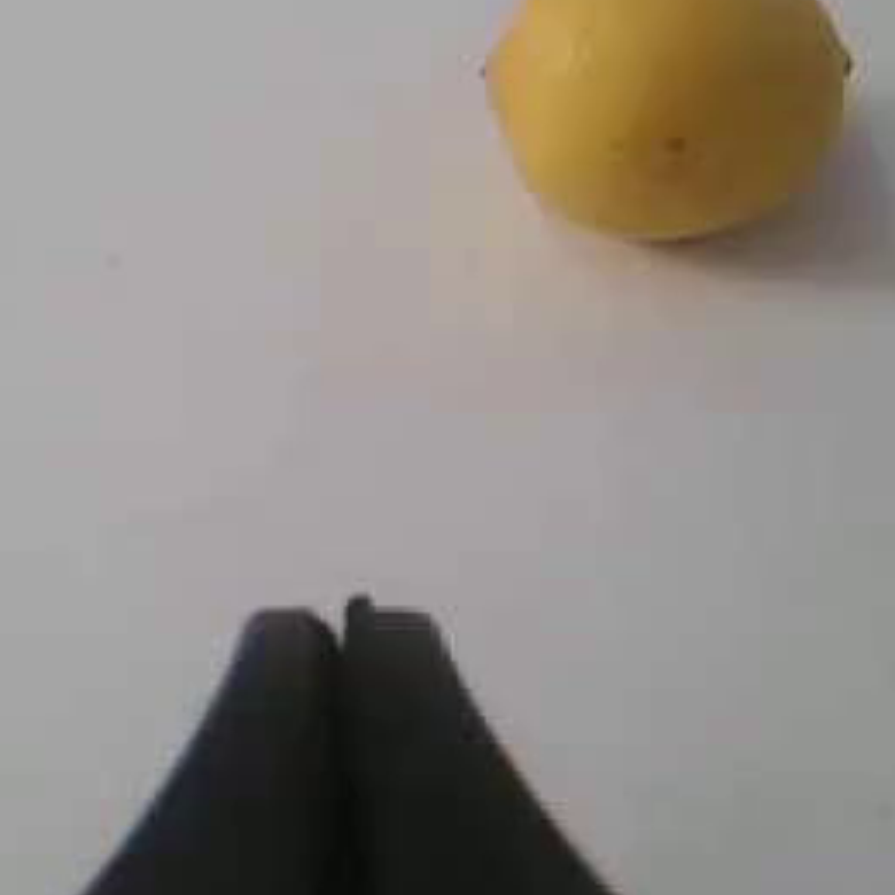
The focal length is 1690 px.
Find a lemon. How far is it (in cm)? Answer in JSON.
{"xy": [666, 80], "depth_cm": 28.1}
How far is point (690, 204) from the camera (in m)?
0.297
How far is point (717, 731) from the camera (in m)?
0.245
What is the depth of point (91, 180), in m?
0.340
